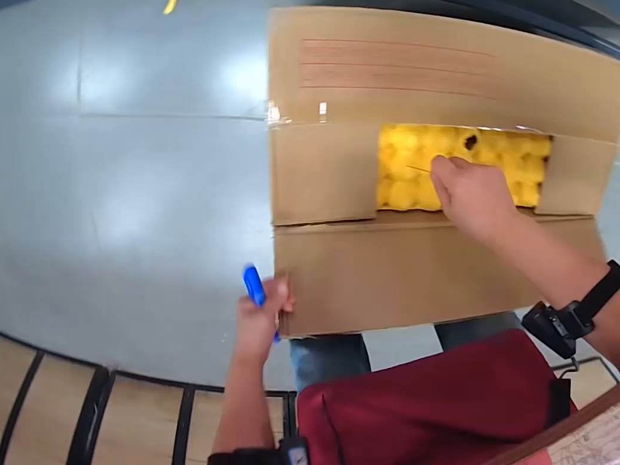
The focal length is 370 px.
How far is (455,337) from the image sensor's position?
562mm

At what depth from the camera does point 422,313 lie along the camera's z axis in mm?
489

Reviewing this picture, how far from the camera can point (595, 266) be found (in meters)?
0.275

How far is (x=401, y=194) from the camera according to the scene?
56.0 cm

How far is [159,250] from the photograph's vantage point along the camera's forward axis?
1063 millimetres

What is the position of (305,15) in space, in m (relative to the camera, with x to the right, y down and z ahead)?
(-0.021, -0.272, 0.408)

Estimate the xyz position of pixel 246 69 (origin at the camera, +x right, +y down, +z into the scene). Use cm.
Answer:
(-16.4, -36.8, 78.4)

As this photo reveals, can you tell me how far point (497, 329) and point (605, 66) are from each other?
456 millimetres

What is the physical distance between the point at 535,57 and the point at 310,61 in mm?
314

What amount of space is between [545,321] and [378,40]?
394 mm

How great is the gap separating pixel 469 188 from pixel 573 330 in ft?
0.602

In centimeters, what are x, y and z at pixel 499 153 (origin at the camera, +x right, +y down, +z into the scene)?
(31.6, -13.3, 54.6)

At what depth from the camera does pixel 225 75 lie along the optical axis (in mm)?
797

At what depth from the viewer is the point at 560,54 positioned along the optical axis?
0.384 meters

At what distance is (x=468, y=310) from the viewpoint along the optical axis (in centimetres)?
47.9

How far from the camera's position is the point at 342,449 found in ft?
1.409
